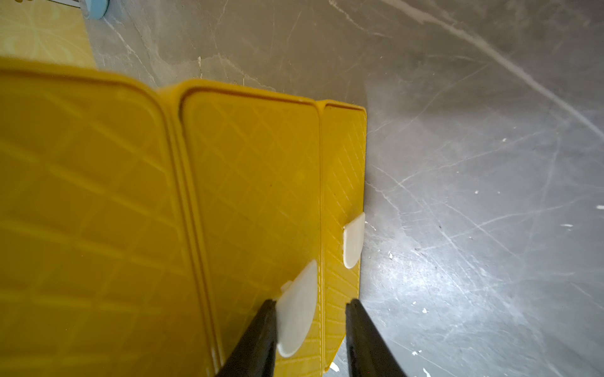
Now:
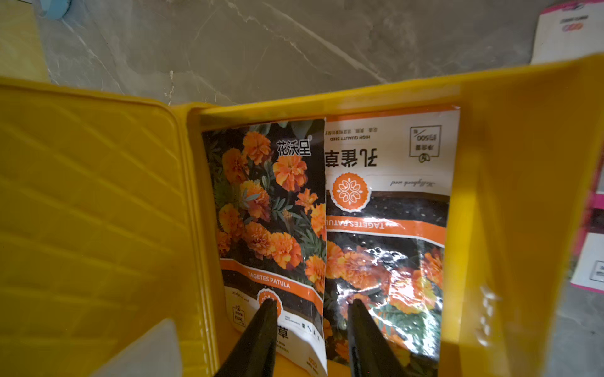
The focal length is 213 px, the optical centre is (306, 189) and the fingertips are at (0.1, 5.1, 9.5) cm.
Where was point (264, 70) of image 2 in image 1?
[297, 42]
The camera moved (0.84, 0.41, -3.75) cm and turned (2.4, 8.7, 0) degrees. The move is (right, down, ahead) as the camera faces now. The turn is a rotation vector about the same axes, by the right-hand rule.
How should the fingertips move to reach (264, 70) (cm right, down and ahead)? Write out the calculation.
Same point in image 1: (297, 42)
Lens distortion: small
Corrected for the turn = (297, 42) rotated by (-2.4, -8.7, 0) degrees = (265, 52)
Parallax in y = 52 - 70 = -18 px
Pixels from centre = 52 - 189 = -137 px
Depth = (focal length · move down - pixels from centre · move ahead) / parallax = (213 · 0.41 - (-137) · (-3.75)) / (-18) = (87.33 - 513.75) / (-18) = -426.42 / (-18) = 23.7 cm
Right of the camera ≈ -4.7 cm
Down from the camera ≈ -12.4 cm
Offset = (right, down, depth) - fingertips = (-4.7, -12.4, 23.7) - (0.1, 5.1, 9.5) = (-4.8, -17.5, 14.2) cm
Is that point where the fingertips would close? no
